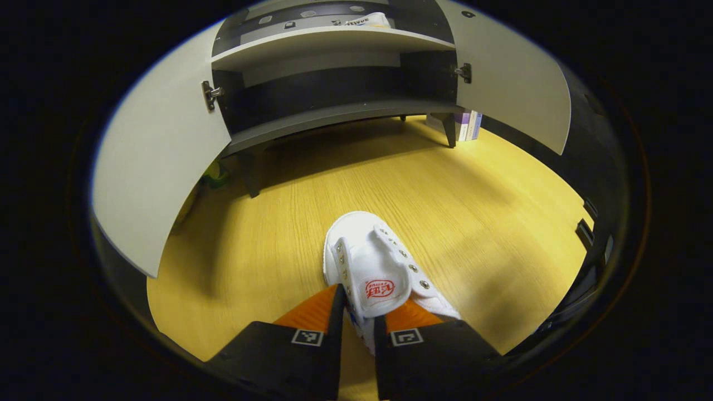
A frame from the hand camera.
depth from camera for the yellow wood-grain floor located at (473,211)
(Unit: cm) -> 22.6 cm
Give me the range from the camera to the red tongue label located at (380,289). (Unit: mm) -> 114 mm
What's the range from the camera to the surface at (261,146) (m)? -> 0.248 m
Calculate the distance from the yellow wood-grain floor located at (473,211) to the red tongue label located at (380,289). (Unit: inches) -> 8.0 in
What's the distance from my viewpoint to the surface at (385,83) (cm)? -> 41.4 cm
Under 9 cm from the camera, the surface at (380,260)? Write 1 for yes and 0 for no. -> 0
